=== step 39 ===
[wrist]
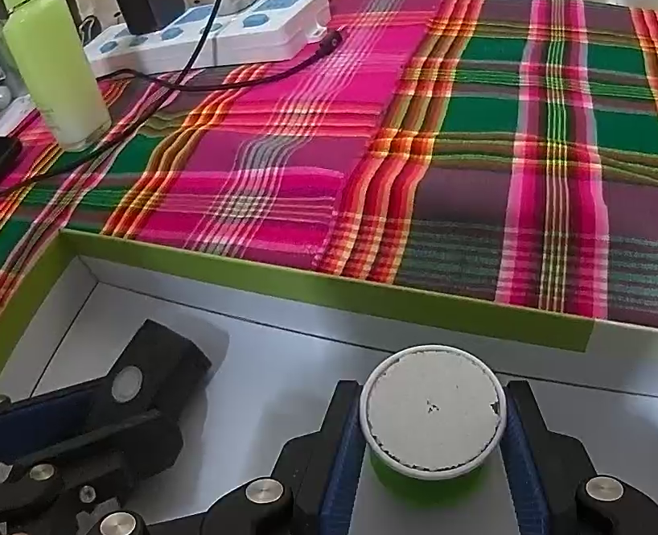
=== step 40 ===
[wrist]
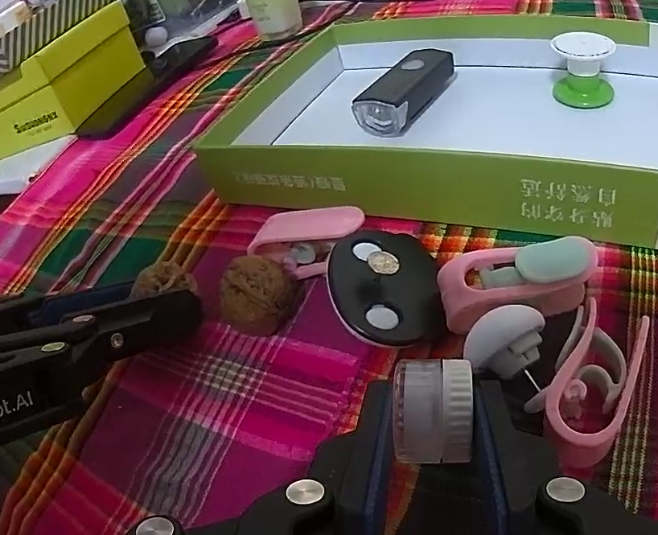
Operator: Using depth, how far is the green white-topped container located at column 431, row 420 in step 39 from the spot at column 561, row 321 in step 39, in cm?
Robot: 4 cm.
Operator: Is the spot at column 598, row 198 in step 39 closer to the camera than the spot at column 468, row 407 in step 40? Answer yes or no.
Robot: No.
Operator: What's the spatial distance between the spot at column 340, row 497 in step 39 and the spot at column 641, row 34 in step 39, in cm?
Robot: 34 cm.
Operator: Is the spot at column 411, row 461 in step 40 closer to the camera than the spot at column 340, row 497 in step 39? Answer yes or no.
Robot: No.
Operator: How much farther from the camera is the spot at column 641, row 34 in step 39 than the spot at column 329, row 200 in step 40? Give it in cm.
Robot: 5 cm.
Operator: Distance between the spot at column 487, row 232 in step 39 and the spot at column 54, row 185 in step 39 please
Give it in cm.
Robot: 27 cm.
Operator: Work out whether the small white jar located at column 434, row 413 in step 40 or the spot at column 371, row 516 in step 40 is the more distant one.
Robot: The small white jar located at column 434, row 413 in step 40.
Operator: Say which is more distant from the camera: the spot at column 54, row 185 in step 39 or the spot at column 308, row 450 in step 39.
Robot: The spot at column 54, row 185 in step 39.
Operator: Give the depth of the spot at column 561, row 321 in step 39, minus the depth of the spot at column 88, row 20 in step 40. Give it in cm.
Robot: -34 cm.
